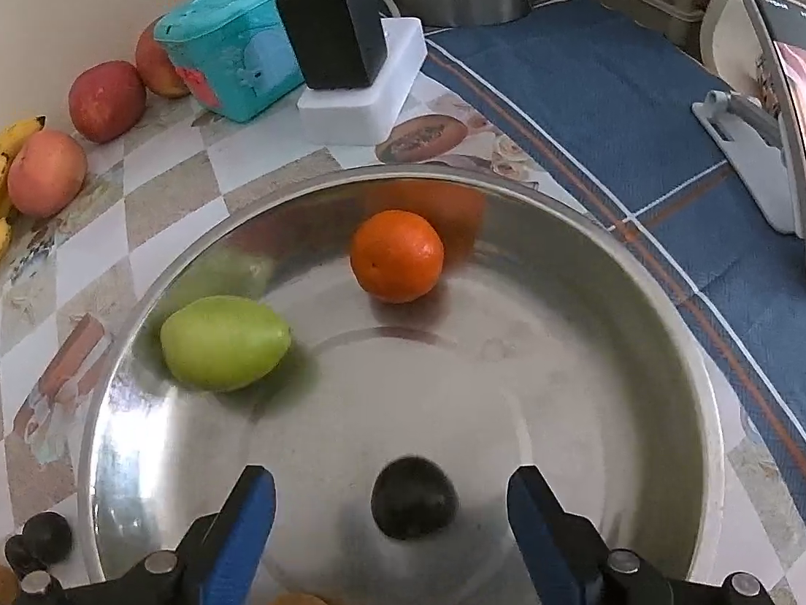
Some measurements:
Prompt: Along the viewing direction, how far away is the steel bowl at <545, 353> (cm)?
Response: 16.6 centimetres.

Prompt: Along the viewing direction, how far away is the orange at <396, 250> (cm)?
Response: 16.1 centimetres.

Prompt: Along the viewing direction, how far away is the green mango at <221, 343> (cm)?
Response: 15.7 centimetres.

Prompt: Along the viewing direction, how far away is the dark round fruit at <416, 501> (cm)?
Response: 13.4 centimetres.

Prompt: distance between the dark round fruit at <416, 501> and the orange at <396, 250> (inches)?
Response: 3.5 inches.

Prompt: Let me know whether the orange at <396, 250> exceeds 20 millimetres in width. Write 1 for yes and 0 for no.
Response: 1

